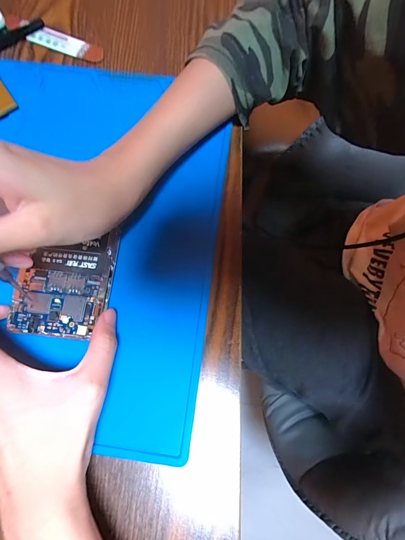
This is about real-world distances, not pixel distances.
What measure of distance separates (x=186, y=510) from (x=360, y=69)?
34.3cm

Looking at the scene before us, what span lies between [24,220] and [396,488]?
1.794 feet

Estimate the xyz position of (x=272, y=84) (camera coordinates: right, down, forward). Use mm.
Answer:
(55, -147, 268)

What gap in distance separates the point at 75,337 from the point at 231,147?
0.21 metres

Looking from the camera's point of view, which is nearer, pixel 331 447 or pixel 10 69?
pixel 10 69

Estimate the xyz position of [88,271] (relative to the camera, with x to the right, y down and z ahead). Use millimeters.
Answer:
(-88, 4, 228)

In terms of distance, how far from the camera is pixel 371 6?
22.7 centimetres

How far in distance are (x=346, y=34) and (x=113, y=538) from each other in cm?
38.3

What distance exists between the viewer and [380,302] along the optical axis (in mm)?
429

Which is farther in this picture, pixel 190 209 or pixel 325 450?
pixel 325 450

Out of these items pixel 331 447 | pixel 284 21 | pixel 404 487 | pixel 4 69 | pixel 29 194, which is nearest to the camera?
pixel 29 194

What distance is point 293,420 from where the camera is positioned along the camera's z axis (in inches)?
20.24

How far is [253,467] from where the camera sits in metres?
0.86

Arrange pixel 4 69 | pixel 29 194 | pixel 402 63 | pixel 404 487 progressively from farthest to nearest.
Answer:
pixel 404 487 → pixel 4 69 → pixel 402 63 → pixel 29 194

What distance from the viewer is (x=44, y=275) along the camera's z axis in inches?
8.77

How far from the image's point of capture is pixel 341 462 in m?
0.47

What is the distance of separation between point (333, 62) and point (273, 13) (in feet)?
0.20

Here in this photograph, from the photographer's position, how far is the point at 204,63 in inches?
9.68

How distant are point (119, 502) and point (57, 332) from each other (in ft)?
0.39

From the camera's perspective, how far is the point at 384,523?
373 mm

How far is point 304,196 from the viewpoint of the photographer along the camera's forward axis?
64.0cm

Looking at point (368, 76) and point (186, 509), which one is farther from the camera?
point (368, 76)

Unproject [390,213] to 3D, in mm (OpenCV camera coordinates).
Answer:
(271, -77, 474)
